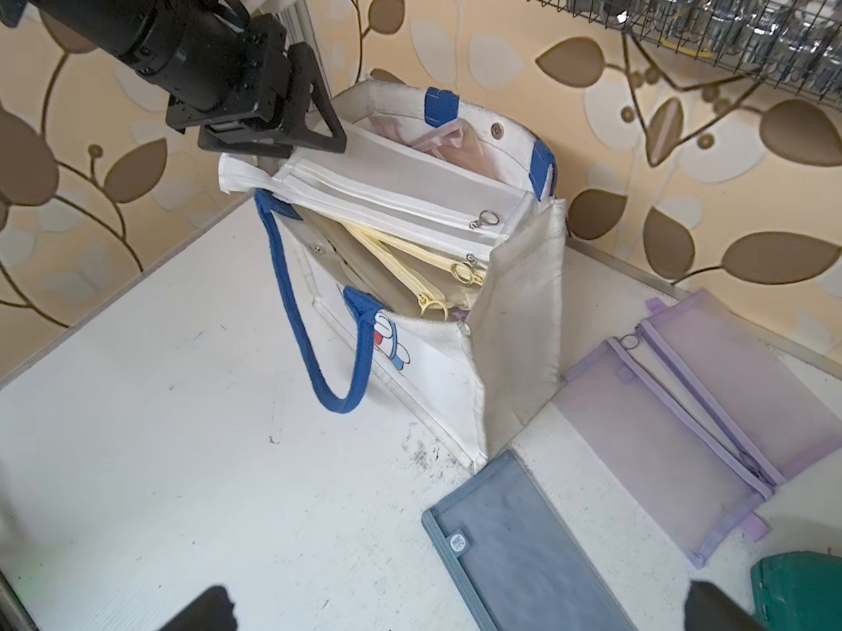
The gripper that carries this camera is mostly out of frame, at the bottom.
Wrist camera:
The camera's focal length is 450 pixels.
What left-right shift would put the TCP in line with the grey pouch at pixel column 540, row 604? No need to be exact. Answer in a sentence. The side-to-side move that centers the gripper on the grey pouch at pixel column 540, row 604 is 0.08 metres right.
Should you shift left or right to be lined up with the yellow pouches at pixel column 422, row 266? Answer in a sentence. To line up with the yellow pouches at pixel column 422, row 266, the gripper must shift left.
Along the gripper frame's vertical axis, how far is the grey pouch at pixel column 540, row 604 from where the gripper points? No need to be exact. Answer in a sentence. For the arm to point straight at the grey pouch at pixel column 540, row 604, its up/down shift in the gripper frame is 0.30 metres down.
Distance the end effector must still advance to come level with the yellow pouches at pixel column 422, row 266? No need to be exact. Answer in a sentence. Moving straight along its axis, the tool tip reaches the level of the yellow pouches at pixel column 422, row 266 after 0.31 metres.
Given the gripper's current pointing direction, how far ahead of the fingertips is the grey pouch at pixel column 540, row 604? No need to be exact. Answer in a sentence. The approach depth from the fingertips to the grey pouch at pixel column 540, row 604 is about 0.22 metres.
